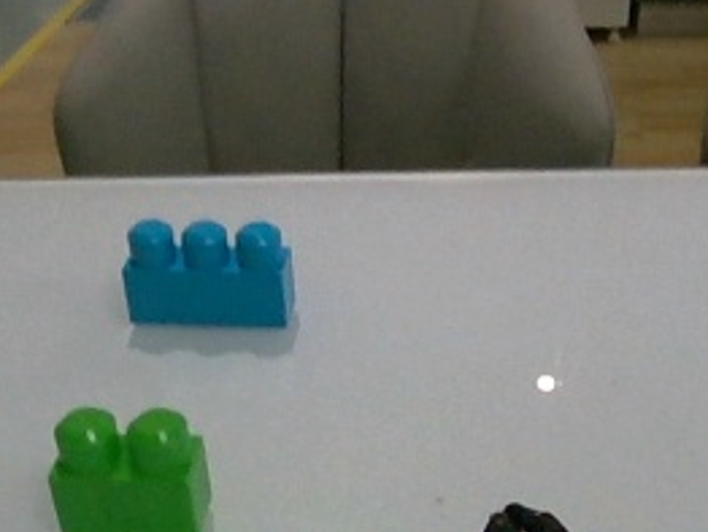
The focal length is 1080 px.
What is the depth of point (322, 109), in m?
1.041
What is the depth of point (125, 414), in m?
0.583
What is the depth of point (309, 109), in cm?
103.8
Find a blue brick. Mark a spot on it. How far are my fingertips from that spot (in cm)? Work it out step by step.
Where the fingertips would meet: at (491, 510), depth ≈ 10.2 cm
Blue brick: at (195, 282), depth ≈ 63.9 cm
Forward = object depth - fingertip depth = 63.9 - 10.2 = 53.7 cm
Right of the fingertips ≈ -12.8 cm
Down from the fingertips ≈ -2.2 cm
Total distance = √(forward² + right² + down²) = √(53.7² + (-12.8)² + (-2.2)²) = 55.2 cm
